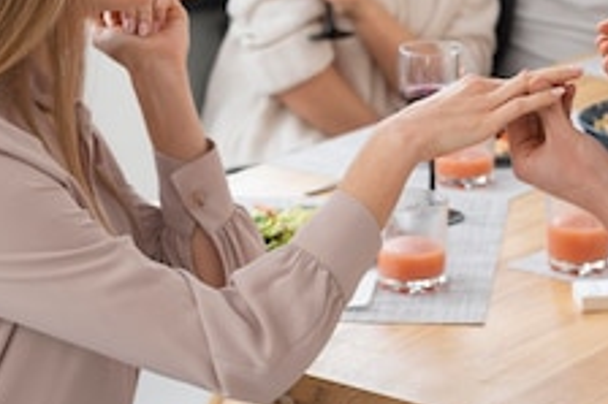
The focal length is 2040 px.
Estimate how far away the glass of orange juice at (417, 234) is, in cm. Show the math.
Edges: (412, 188), (412, 294)
Actual size ≈ 11.8 cm
Size in the image = 294 - 188 = 106 px
Distance = focal length × actual size / size in the image = 2040 × 11.8 / 106 = 227.1 cm
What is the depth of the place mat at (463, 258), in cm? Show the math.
Edges: (343, 321), (521, 187)
Actual size ≈ 25.0 cm
Size in the image = √((521 - 343)² + (321 - 187)²) = 223 px
Distance = focal length × actual size / size in the image = 2040 × 25.0 / 223 = 228.7 cm
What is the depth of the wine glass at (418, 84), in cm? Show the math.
Edges: (430, 40), (430, 191)
Actual size ≈ 17.9 cm
Size in the image = 191 - 40 = 151 px
Distance = focal length × actual size / size in the image = 2040 × 17.9 / 151 = 241.8 cm
